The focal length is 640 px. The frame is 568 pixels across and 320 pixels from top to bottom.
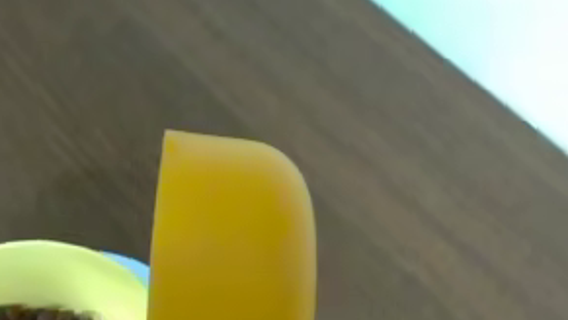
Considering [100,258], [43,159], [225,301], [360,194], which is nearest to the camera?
[225,301]

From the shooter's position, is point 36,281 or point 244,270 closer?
point 244,270

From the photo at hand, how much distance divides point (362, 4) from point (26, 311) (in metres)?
0.329

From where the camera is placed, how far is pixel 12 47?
1.272ft

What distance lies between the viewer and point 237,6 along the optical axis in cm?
45.3

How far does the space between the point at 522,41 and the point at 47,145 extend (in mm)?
294

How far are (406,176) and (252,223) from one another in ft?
0.996

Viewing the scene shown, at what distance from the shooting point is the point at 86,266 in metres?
0.241

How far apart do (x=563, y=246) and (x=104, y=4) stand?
12.75 inches

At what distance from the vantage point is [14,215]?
32.6 cm

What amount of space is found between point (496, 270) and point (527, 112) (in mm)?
119

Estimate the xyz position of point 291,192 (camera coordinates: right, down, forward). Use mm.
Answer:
(1, 6, 121)

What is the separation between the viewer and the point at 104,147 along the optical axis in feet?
1.195

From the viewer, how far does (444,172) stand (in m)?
0.415

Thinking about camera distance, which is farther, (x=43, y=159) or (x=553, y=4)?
(x=553, y=4)

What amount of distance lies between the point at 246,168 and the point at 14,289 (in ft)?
0.562

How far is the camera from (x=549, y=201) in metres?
0.422

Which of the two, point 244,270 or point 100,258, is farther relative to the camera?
point 100,258

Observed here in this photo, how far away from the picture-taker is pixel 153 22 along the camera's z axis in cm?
42.7

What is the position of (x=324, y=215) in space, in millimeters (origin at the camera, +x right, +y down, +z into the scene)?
(22, 33, 377)

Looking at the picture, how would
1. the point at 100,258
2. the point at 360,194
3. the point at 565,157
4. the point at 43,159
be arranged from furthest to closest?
the point at 565,157, the point at 360,194, the point at 43,159, the point at 100,258

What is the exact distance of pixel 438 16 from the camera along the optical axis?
0.458 metres

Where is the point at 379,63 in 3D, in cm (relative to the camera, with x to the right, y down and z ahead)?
(6.1, -6.3, 45.4)
